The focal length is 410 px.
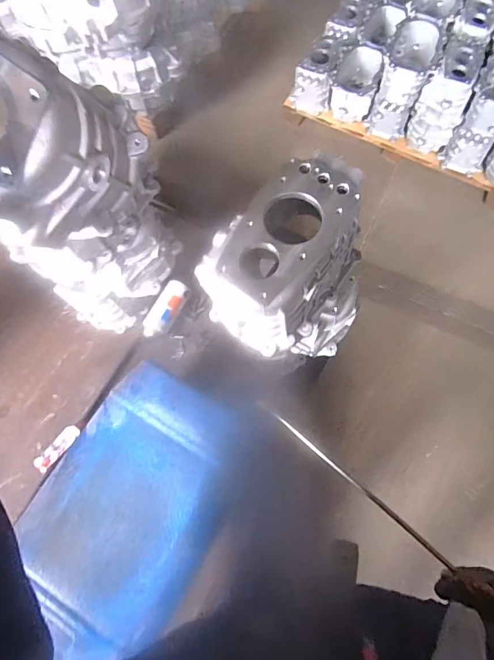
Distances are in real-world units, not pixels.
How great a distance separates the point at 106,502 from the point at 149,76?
1398 millimetres

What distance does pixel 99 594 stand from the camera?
63.7 centimetres

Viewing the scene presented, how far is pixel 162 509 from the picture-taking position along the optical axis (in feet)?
2.194

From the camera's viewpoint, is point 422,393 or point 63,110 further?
point 422,393

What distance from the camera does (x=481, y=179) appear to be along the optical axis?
1466 mm

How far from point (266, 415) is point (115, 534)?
0.399 meters

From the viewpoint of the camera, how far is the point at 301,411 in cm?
99.5

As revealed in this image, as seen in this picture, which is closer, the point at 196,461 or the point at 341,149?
the point at 196,461

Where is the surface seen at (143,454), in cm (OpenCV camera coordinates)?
(-16.7, 20.0, 68.9)

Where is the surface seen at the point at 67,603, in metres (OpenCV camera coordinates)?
(-0.258, 0.393, 0.633)

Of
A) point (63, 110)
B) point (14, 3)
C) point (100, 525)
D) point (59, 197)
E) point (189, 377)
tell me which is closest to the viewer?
point (63, 110)

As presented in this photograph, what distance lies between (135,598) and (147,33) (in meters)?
1.518

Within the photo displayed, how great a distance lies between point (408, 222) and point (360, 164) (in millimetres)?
310

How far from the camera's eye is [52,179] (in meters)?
0.354

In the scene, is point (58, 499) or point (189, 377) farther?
point (189, 377)

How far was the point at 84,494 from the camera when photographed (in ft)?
2.222

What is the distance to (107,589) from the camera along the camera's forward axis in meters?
0.639

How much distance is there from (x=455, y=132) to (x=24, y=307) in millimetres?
1482

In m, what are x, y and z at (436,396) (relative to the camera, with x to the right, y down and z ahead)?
(0.751, 0.261, 1.590)

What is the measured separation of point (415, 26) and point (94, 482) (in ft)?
5.619

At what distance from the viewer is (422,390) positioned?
1594 mm

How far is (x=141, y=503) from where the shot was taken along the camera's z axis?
67.2 cm

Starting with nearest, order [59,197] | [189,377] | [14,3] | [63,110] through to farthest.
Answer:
[63,110]
[59,197]
[189,377]
[14,3]
